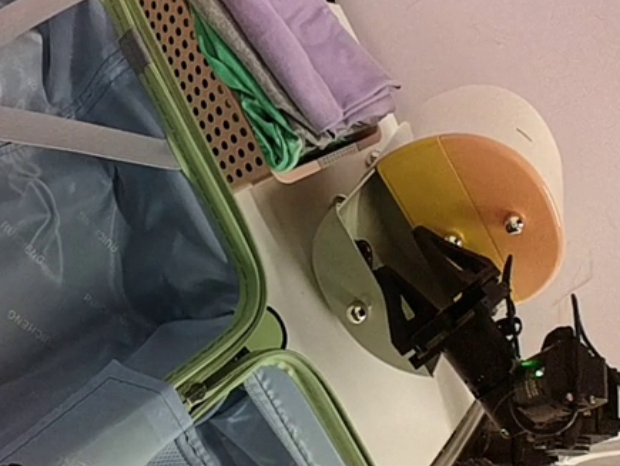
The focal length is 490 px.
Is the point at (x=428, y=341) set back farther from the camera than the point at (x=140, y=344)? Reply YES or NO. YES
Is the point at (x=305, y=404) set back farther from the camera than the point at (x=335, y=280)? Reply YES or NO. NO
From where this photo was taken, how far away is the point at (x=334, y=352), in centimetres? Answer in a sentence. In this image, the depth of the point at (x=334, y=352) is roughly 53.3cm.
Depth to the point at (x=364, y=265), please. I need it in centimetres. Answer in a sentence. From the viewpoint of this photo, the point at (x=364, y=265) is 48.5cm away.
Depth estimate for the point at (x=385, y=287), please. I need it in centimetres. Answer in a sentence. The z-distance from the camera to the point at (x=385, y=287) is 47.7cm.
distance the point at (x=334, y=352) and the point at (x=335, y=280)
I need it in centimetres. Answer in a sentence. The distance separating the point at (x=334, y=352) and the point at (x=335, y=280) is roughly 8.8cm.
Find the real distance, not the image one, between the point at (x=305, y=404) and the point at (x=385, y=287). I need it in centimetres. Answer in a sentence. The real-world distance between the point at (x=305, y=404) and the point at (x=385, y=287) is approximately 17.6cm.
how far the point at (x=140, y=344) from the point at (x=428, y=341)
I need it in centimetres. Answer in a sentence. The actual distance between the point at (x=140, y=344) and the point at (x=428, y=341) is close to 25.2cm.
